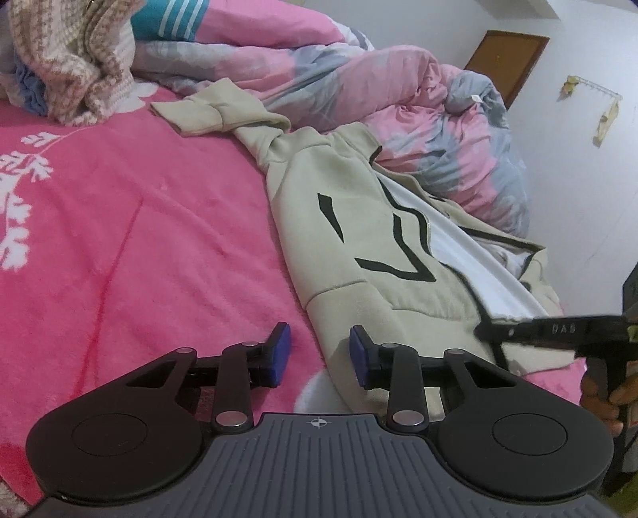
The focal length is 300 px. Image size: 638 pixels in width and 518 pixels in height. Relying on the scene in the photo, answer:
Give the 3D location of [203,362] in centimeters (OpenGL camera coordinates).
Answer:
(-3.9, -3.3, -9.3)

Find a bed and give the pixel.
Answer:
(120, 223)

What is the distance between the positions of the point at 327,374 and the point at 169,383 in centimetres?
9.5

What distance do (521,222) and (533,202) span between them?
1004 mm

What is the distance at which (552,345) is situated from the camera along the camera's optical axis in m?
0.178

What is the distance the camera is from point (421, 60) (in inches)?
23.06

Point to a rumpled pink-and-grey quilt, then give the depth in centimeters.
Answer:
(399, 100), 62.0 centimeters

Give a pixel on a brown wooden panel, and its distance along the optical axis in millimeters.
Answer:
(507, 60), 1657 millimeters

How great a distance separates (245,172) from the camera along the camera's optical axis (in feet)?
0.991

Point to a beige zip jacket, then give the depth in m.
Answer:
[359,239], 0.285 m

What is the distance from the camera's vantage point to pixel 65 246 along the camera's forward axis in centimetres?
12.2

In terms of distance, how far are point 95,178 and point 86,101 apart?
0.528ft

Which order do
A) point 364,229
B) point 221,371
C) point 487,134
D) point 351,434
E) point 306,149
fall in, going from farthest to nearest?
point 487,134 > point 306,149 > point 364,229 > point 221,371 > point 351,434

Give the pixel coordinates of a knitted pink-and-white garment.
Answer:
(80, 68)

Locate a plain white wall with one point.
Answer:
(578, 167)

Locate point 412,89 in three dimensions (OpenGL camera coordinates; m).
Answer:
(0.227, 0.429, -0.622)

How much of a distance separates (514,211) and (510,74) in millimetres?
1850

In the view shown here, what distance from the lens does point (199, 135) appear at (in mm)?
334

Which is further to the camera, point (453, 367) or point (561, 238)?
point (561, 238)

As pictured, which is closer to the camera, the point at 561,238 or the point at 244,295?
the point at 244,295

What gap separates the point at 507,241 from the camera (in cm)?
52.8

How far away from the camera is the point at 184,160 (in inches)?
10.34

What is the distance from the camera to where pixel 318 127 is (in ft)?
1.789
